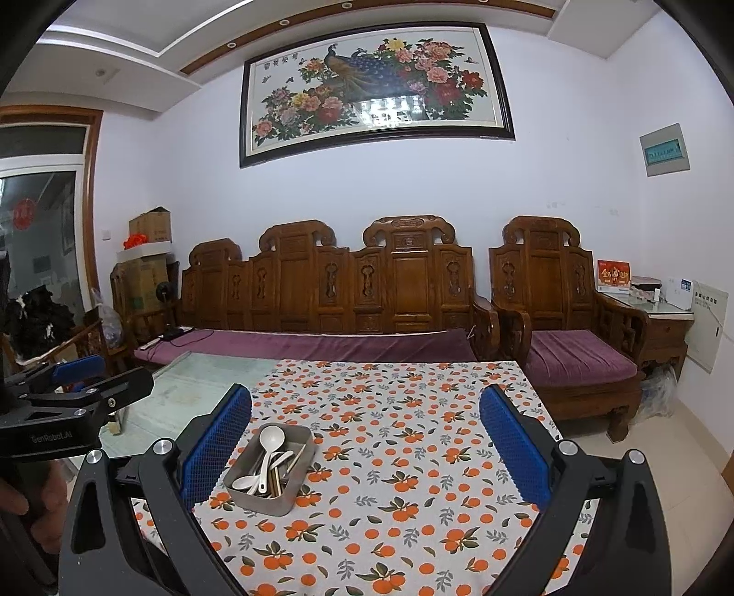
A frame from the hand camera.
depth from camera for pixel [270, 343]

1.50 m

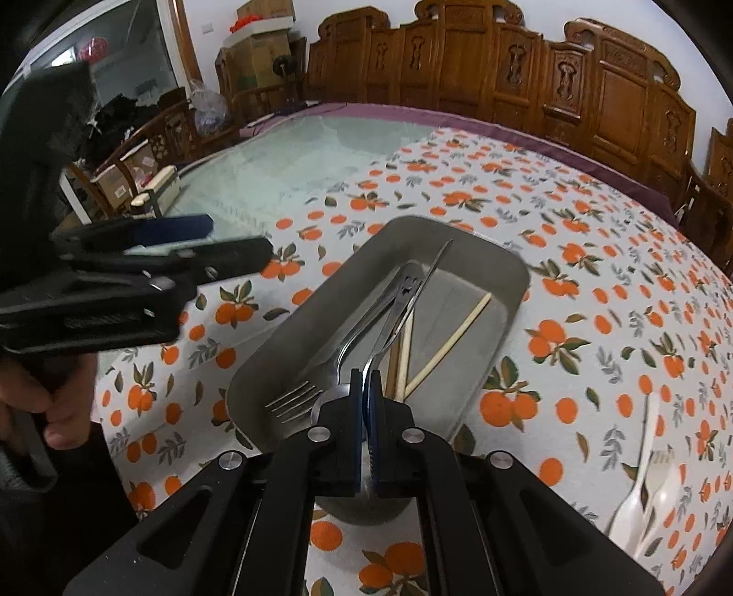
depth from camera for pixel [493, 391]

0.18 m

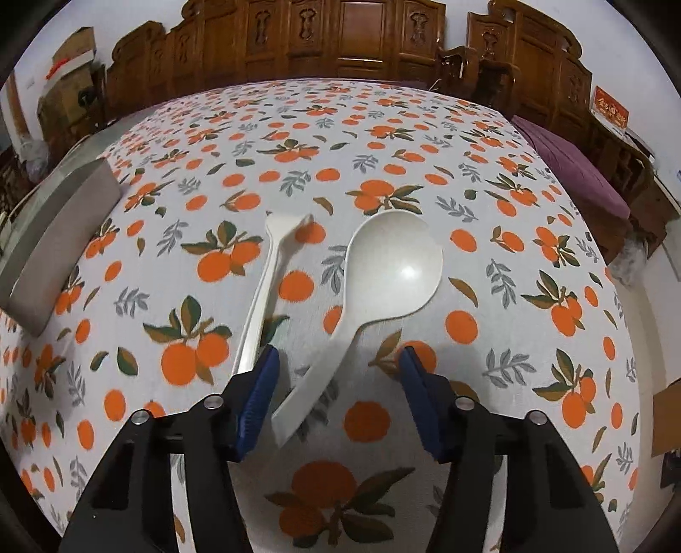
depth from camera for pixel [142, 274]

0.15 m

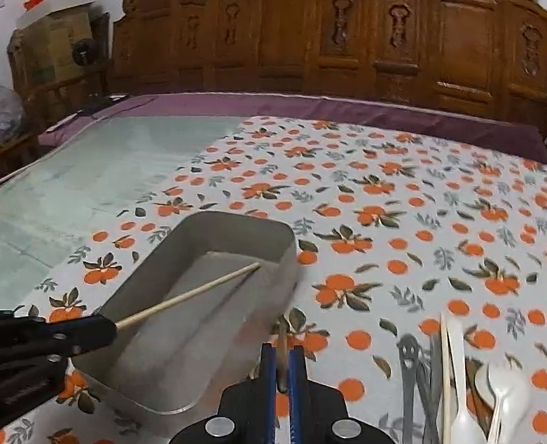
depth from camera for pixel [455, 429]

0.20 m

